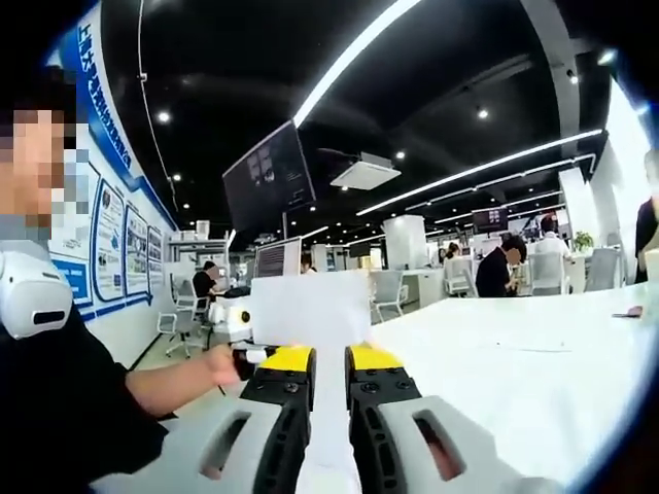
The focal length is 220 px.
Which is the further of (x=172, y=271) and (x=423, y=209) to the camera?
(x=423, y=209)

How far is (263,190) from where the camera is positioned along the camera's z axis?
0.907 m

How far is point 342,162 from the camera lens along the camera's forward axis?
11.536 ft

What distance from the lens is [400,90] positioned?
1950 millimetres

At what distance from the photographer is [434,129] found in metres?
2.620

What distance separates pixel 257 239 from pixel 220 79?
3.848m

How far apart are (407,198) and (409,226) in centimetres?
71.9

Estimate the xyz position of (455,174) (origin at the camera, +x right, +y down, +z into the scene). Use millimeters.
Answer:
(2552, -1531, 3678)

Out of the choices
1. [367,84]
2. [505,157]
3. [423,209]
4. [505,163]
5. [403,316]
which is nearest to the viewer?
[403,316]

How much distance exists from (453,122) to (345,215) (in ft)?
10.635

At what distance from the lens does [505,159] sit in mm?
2717

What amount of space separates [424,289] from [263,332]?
3611mm

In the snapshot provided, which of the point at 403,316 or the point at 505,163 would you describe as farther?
the point at 505,163

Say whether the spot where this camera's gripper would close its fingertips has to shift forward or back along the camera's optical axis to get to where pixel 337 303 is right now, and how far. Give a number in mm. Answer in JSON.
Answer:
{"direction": "forward", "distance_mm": 190}

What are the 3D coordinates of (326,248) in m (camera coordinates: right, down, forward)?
(-0.070, -0.027, 5.005)

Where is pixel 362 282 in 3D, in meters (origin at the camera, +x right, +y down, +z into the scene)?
(0.049, 0.049, 0.316)

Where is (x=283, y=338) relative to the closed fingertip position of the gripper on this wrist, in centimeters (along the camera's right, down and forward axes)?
(-8.7, 9.0, 20.2)

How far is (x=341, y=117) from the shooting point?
8.090ft

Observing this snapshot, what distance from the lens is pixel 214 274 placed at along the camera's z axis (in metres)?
3.351

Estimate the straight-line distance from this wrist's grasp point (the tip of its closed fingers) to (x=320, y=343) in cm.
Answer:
20.5

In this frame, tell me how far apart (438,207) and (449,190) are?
603 mm

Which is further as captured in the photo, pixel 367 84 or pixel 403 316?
pixel 367 84

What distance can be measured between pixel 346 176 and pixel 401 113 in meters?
1.430

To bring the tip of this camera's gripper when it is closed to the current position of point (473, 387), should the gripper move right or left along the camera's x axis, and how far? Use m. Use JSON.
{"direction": "right", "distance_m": 0.254}

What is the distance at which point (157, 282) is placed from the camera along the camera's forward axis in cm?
284.7

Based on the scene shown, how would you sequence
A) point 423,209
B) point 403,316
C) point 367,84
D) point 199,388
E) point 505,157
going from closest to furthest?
point 199,388 → point 403,316 → point 367,84 → point 505,157 → point 423,209

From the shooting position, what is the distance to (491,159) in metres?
3.157
